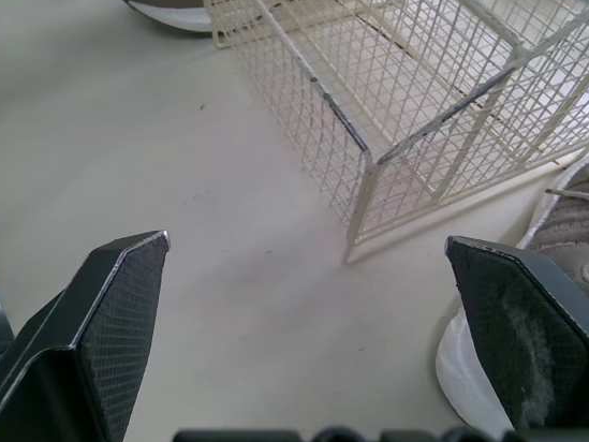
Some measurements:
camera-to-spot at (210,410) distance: 0.218 metres
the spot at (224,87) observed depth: 0.357 metres
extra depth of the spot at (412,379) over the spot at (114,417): 0.157 metres
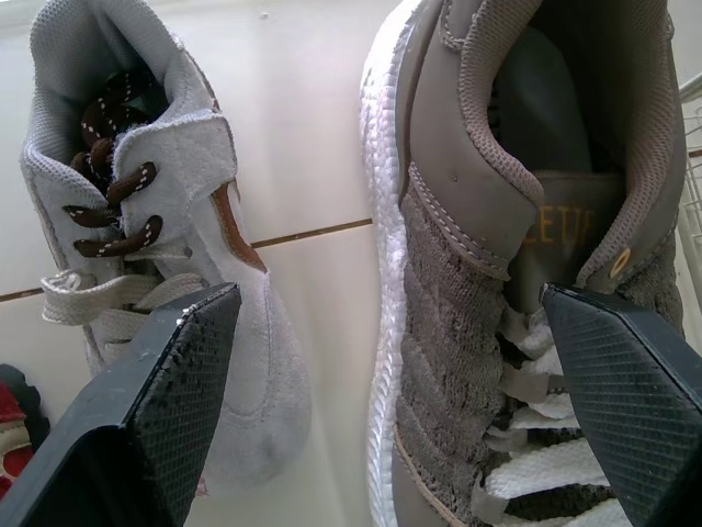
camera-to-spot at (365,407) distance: 0.179 metres
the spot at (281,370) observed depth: 0.151 metres
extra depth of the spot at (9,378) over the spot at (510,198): 0.060 metres
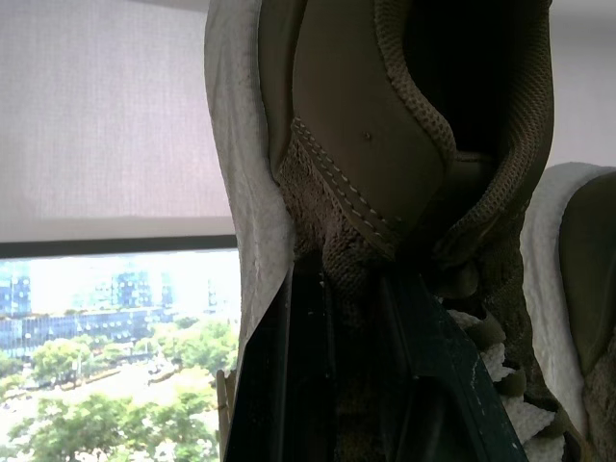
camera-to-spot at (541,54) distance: 0.074 metres
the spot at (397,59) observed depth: 0.064 metres
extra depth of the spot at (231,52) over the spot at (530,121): 0.037 metres
